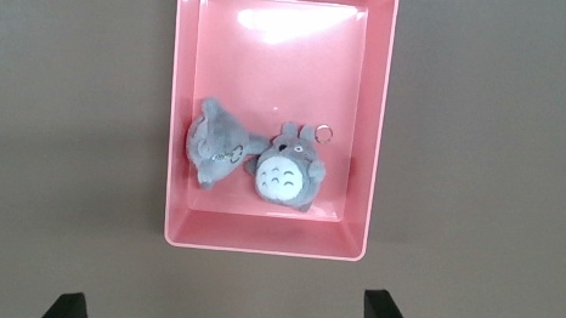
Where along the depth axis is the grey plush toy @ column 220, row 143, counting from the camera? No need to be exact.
about 57 centimetres
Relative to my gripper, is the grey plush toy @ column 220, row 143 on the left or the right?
left
